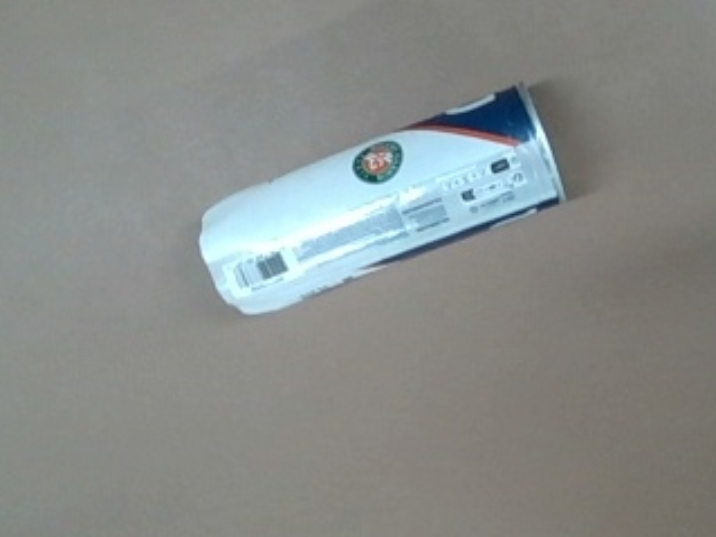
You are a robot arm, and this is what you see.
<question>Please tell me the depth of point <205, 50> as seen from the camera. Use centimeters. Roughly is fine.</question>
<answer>Roughly 57 centimeters from the viewpoint.</answer>
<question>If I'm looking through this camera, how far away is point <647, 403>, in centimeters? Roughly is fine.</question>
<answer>It's 56 centimeters away.</answer>
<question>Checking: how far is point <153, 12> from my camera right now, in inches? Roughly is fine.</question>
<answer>Point <153, 12> sits about 22 inches away.</answer>
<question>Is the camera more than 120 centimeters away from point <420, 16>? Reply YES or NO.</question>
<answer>NO</answer>
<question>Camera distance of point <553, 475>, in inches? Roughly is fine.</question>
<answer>Maybe 23 inches.</answer>
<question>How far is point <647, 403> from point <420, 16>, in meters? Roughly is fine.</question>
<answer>My estimate is 0.29 meters.</answer>
